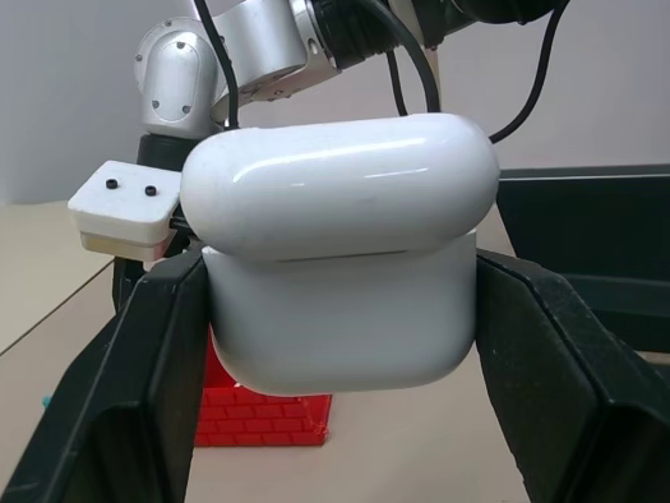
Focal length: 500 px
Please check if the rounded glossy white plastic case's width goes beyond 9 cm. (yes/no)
no
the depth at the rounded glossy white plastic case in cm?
8.8
